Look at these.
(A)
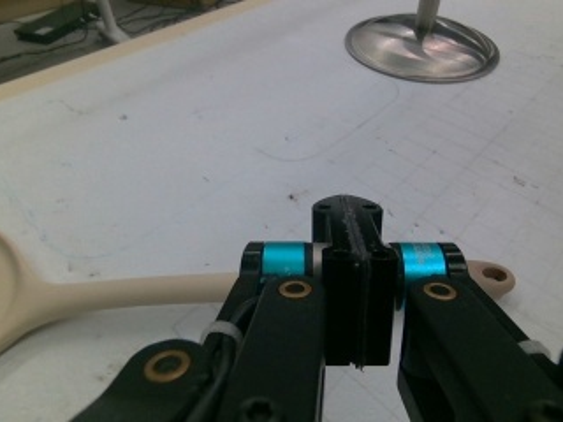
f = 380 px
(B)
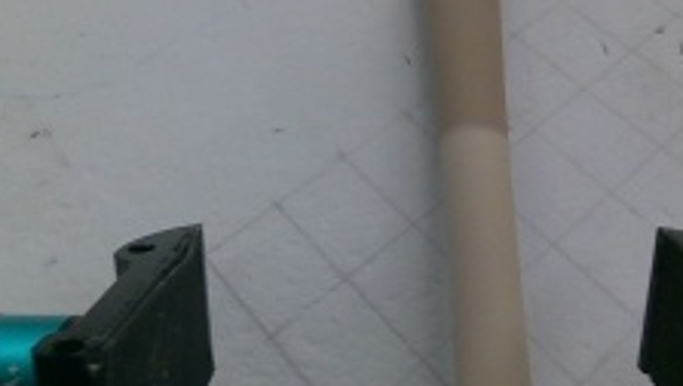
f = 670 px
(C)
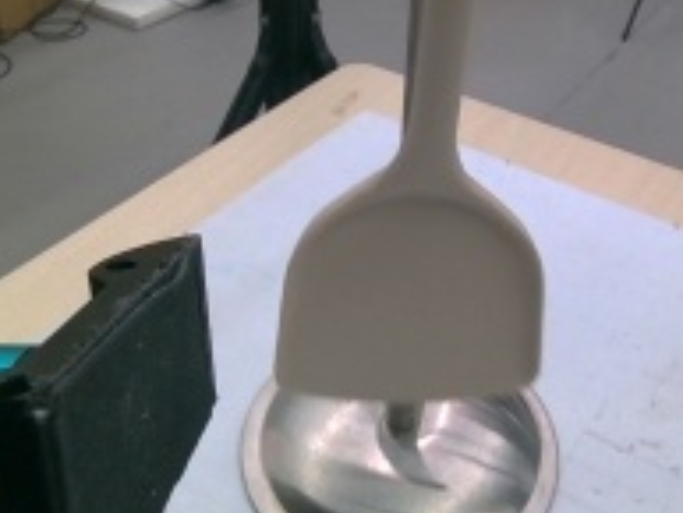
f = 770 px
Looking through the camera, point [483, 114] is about 0.632 m away.
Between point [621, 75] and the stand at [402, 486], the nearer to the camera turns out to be the stand at [402, 486].
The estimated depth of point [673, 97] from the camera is 1.990 m.
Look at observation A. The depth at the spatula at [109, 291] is 0.182 m.
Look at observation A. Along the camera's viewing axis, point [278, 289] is 0.066 m out.
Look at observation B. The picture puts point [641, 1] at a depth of 0.181 m.
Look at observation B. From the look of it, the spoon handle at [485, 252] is 0.138 m from the camera.
